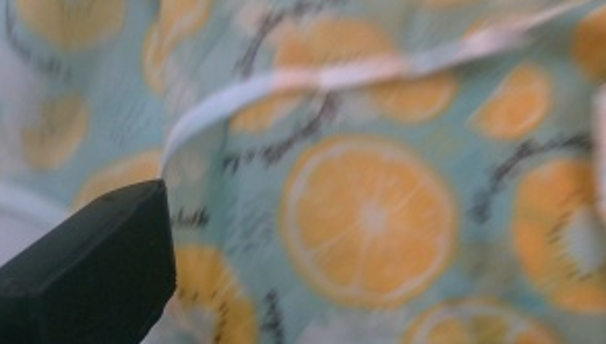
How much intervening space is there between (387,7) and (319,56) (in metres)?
0.031

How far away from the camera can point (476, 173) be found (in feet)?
0.436

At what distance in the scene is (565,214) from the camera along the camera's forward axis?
128mm

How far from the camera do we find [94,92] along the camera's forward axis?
0.167 metres

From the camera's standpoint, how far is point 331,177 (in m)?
0.134

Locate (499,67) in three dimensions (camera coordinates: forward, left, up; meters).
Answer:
(0.148, -0.068, 0.036)

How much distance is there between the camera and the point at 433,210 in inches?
5.06

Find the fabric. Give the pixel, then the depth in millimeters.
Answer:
(371, 208), 128 millimeters

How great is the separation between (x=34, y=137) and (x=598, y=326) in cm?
18.6

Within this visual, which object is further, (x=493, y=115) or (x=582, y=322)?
(x=493, y=115)

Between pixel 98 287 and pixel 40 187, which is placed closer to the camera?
pixel 98 287

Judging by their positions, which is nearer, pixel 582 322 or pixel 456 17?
pixel 582 322

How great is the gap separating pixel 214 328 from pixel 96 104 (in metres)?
0.091

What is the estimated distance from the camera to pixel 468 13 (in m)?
0.153

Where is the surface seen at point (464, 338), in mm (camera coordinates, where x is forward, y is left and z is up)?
(116, -43, -45)

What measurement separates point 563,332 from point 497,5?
110 millimetres

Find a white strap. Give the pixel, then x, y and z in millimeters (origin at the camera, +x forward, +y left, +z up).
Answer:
[350, 75], at (148, -16, 32)

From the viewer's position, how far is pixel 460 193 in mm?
131

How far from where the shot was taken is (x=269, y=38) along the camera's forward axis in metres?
0.157
